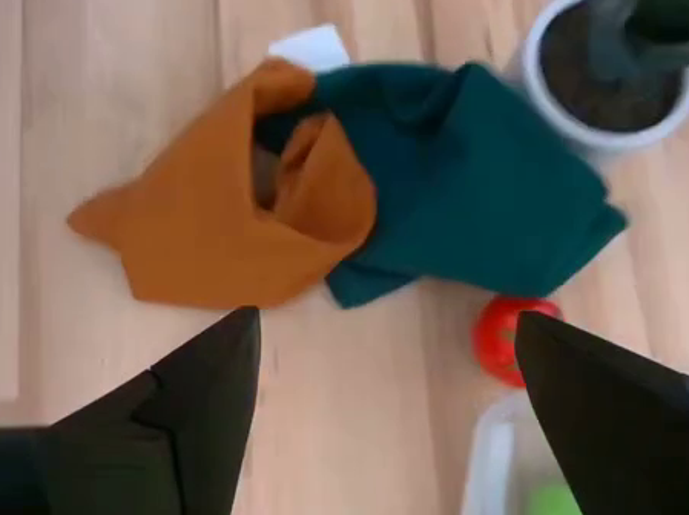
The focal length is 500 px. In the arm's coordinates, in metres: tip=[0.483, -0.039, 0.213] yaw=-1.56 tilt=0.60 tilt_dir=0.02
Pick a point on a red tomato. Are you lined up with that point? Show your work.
Red tomato: at (493, 334)
Going straight down, the gripper lands at: (362, 356)
Error right in the image: about 0.072 m
Error up in the image: about 0.011 m
Image right, in the arm's axes = (cos(yaw), sin(yaw)) = (cos(-1.56), sin(-1.56)) = (0.011, -1.000)
Image up, in the arm's axes = (-sin(yaw), cos(yaw)) = (1.000, 0.011)
Move = error right * image right + error up * image up = 0.072 * (0.011, -1.000) + 0.011 * (1.000, 0.011) = (0.012, -0.072) m
Goal = tip + move = (0.483, -0.039) + (0.012, -0.072) = (0.495, -0.111) m
Distance to move = sqrt(0.012^2 + (-0.072)^2) = 0.073 m
Lined up (within 0.02 m)? 0.073 >= 0.02, so no
